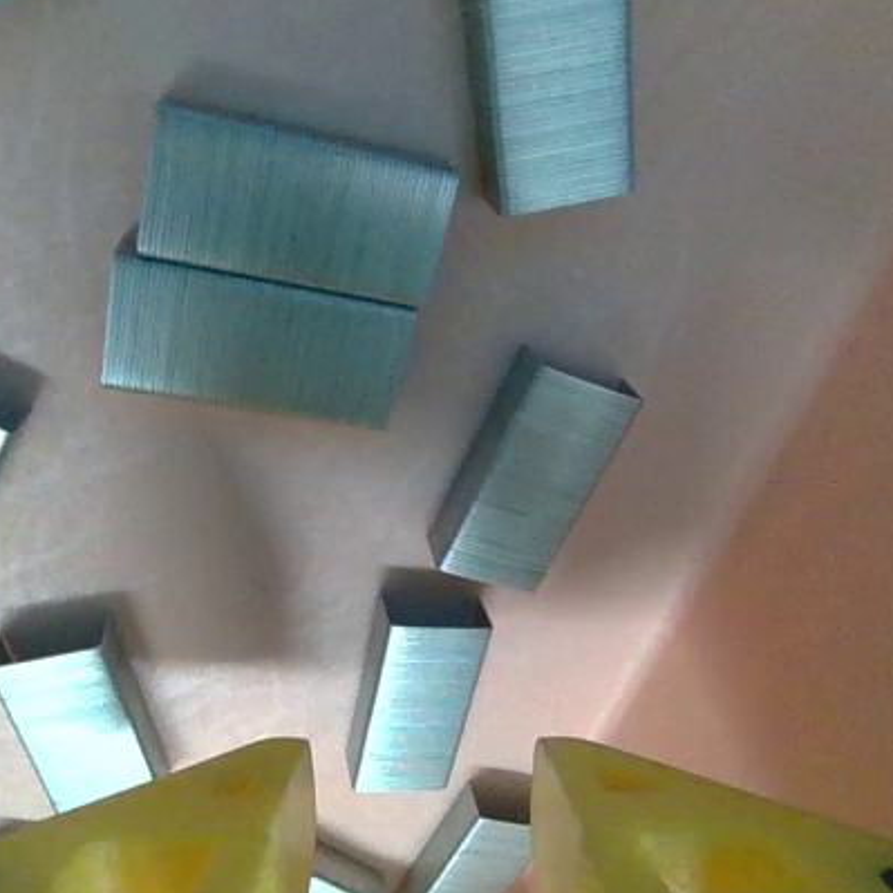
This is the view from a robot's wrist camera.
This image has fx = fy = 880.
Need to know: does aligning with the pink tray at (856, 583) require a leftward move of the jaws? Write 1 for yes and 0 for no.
0
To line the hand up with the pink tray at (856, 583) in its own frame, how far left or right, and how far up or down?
It's 4.4cm to the right and 2.1cm up in the gripper's frame.
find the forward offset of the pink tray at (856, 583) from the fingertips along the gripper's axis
It's 0.6cm.
